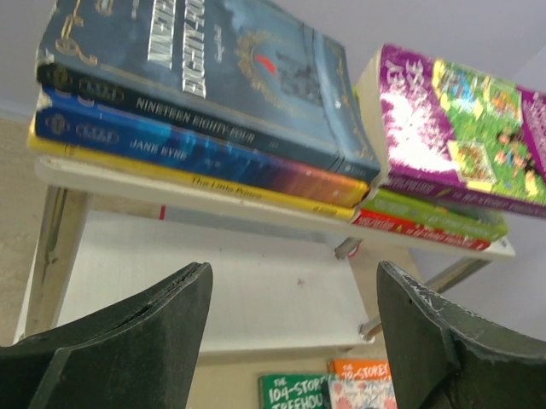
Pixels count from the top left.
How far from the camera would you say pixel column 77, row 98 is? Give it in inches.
Somewhere near 7.2 inches.

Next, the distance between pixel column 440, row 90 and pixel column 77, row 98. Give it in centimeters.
Somewhere around 27.7 centimeters.

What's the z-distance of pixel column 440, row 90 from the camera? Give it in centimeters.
I'd say 31.1 centimeters.

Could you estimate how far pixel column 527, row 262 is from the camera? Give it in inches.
I'd say 28.3 inches.

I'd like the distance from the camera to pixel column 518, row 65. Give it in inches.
Somewhere near 30.6 inches.

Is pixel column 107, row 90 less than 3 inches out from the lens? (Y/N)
N.

